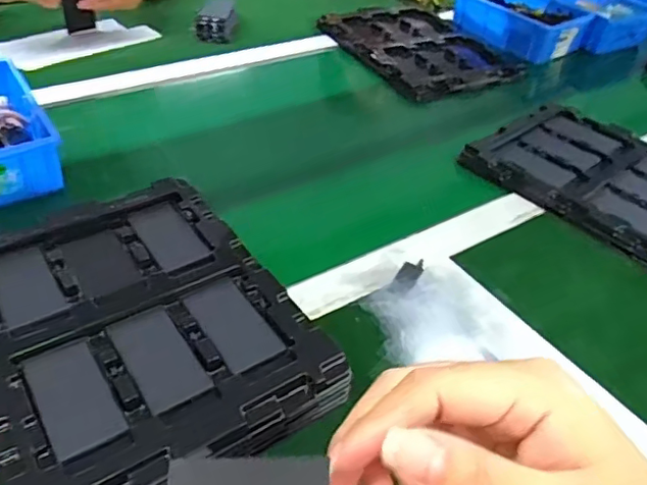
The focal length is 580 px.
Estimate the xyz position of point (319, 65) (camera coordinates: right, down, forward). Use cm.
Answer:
(-0.6, -26.2, 86.0)

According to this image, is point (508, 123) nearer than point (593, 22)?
Yes

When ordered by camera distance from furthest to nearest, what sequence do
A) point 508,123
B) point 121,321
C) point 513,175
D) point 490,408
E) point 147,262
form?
point 508,123 > point 513,175 > point 147,262 > point 121,321 > point 490,408

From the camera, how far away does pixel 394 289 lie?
0.515 meters

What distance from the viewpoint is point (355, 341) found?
0.473 meters

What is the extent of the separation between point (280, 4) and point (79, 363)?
32.19 inches

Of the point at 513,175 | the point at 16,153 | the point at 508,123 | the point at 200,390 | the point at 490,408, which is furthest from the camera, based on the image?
the point at 508,123

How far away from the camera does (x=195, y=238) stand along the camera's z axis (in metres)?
0.500

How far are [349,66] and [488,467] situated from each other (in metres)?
0.758

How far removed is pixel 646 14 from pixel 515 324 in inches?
29.24

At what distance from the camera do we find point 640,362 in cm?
53.1

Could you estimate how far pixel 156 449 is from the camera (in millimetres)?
354

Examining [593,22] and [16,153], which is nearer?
[16,153]

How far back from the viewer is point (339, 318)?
19.32 inches

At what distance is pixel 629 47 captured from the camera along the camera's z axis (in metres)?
0.990

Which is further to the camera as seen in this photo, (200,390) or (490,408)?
(200,390)

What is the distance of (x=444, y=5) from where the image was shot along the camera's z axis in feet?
3.467

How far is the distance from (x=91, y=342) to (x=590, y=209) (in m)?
0.498

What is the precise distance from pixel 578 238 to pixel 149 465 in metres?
0.454

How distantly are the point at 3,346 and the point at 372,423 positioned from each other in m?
0.317

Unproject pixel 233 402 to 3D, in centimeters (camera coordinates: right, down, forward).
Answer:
(-5.9, 10.5, 38.1)

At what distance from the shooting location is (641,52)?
0.984m

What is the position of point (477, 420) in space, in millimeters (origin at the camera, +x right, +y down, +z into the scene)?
(48, 56, 186)
